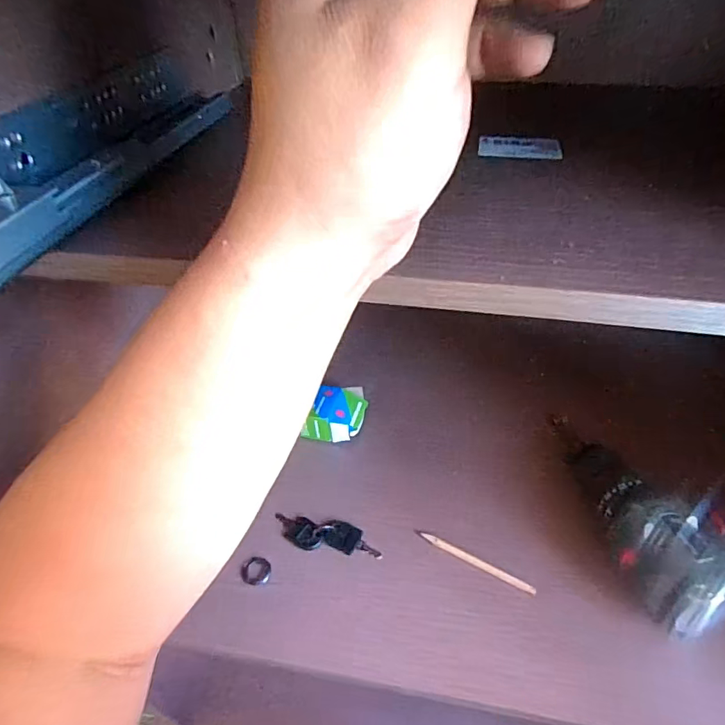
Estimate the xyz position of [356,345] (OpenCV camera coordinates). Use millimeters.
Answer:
(-5, -16, 513)

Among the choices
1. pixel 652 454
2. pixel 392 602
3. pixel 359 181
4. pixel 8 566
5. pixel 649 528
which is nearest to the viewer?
pixel 359 181

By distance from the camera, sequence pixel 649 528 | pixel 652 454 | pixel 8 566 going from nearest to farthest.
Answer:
pixel 8 566
pixel 649 528
pixel 652 454

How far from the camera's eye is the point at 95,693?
0.22 meters

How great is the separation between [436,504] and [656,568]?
0.594ft

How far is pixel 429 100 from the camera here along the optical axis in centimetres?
12.9

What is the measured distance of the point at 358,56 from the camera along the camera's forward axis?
0.404ft

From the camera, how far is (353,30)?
0.12m

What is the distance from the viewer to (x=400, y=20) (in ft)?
0.39

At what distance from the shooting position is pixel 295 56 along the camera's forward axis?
0.13m

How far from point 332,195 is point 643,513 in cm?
34.2

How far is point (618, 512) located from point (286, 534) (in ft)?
0.91

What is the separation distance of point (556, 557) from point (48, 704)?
14.13 inches

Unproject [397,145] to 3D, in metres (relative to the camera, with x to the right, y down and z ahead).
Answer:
(0.010, -0.057, 0.133)

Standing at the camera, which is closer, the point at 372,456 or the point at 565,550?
the point at 565,550

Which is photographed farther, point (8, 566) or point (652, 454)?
point (652, 454)

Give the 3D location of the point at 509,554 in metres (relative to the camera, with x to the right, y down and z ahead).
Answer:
(0.129, 0.168, 0.405)

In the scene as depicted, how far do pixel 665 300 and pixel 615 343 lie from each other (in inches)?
9.19

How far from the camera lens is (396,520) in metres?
0.43

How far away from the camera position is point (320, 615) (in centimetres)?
37.2

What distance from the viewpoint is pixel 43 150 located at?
31.9 centimetres

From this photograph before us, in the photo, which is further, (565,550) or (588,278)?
(565,550)

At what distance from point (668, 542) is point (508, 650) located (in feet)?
0.47
